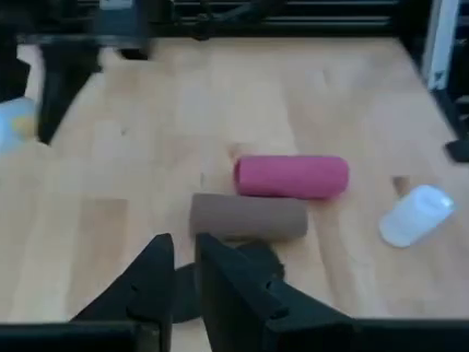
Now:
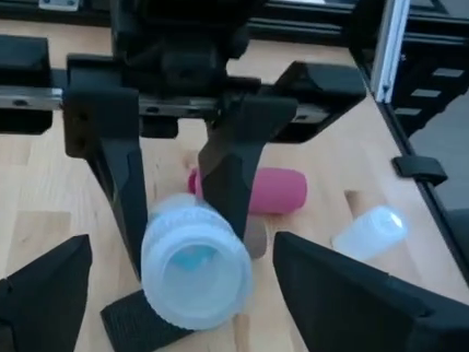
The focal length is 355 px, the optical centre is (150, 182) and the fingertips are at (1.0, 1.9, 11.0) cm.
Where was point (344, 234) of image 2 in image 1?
[389, 216]
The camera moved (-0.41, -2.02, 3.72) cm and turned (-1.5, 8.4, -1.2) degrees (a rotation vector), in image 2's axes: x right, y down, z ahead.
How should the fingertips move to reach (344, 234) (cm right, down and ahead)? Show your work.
In image 1: (389, 216)
Lens distortion: small
Without the rotation = (389, 216) rotated by (1.5, -8.4, 1.2) degrees = (319, 208)
Parallax in y = 208 - 234 = -26 px
Pixels from centre = 208 - 182 = 26 px
Depth = (focal length * move down - pixels from centre * move ahead) / parallax = (355 * (-2.02) - 26 * 3.72) / (-26) = (-717.1 - 96.72) / (-26) = -813.82 / (-26) = 31.3 cm
Right of the camera ~ 17.3 cm
Down from the camera ~ 4.6 cm
From the fingertips = (right, down, depth) - fingertips = (17.3, 4.6, 31.3) - (1.0, 1.9, 11.0) = (16.3, 2.7, 20.3) cm
Between the fingers? no
